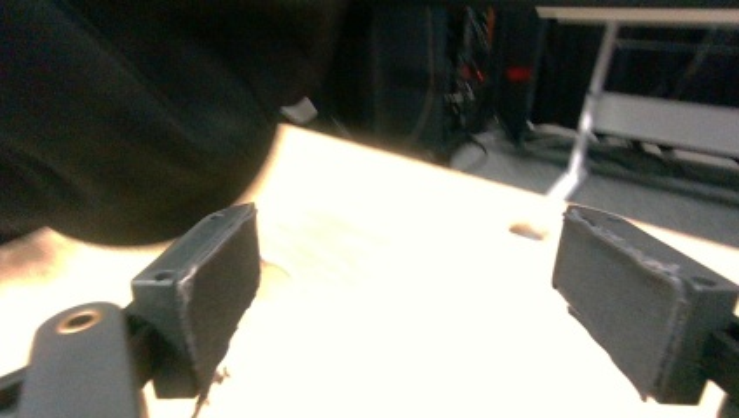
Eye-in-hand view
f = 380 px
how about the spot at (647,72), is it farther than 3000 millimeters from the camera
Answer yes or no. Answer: no
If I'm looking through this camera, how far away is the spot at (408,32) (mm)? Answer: roughly 1492 millimeters
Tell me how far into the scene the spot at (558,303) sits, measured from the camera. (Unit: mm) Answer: roughly 369 millimeters
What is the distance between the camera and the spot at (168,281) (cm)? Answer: roughly 6.4 centimeters
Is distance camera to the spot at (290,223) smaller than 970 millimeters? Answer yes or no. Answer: yes
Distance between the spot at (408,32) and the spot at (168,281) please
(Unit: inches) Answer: roughly 63.4 inches
